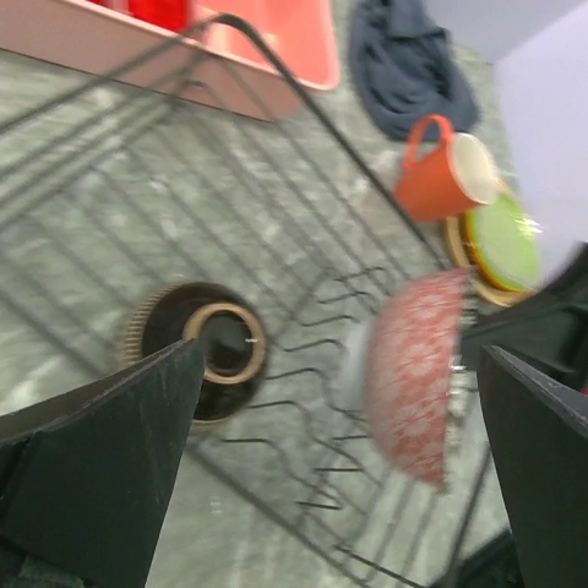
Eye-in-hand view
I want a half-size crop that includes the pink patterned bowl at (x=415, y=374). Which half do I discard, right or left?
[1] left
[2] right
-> 1
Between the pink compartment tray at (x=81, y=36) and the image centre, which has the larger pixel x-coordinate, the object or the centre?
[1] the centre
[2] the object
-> 1
